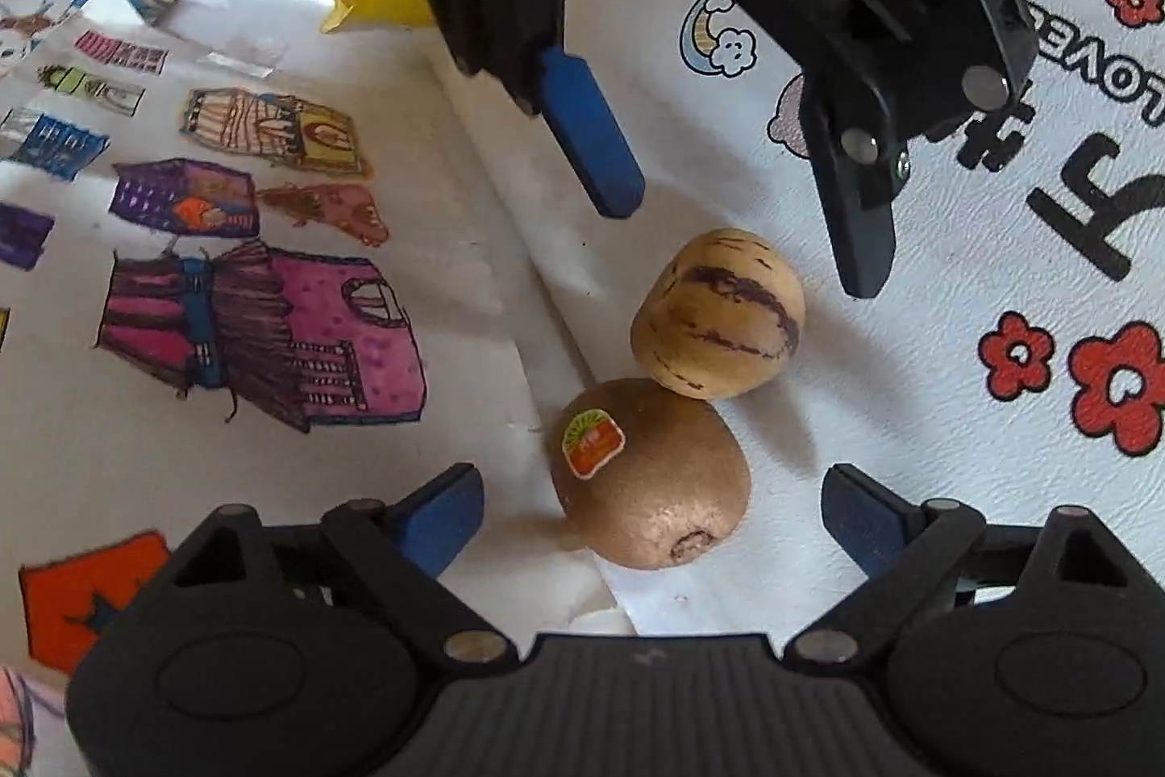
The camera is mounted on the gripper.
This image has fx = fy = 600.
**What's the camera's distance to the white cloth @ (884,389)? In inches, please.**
Somewhere near 6.1 in.

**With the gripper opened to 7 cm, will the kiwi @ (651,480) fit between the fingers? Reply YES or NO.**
YES

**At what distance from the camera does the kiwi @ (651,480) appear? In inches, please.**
Maybe 6.1 in.

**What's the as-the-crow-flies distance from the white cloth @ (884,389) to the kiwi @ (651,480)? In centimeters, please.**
I'd say 6.8 cm.

